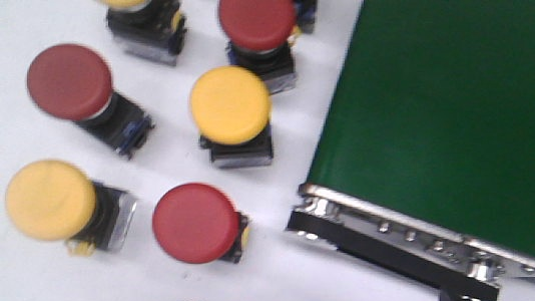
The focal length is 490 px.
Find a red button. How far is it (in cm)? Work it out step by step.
Position in the image: (70, 85)
Opposite edges: (70, 44), (70, 119)
Span in pixels = 119 − 44 = 75 px
Real span ≈ 3.6 cm
Depth = focal length × real span ÷ span in pixels = 490 × 3.6 ÷ 75 = 23.5 cm
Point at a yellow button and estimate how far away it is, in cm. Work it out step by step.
Position in the image: (50, 201)
Opposite edges: (50, 160), (50, 239)
Span in pixels = 239 − 160 = 79 px
Real span ≈ 3.6 cm
Depth = focal length × real span ÷ span in pixels = 490 × 3.6 ÷ 79 = 22.3 cm
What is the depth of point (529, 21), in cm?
25.7
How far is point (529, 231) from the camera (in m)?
0.24
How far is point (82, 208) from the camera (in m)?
0.22
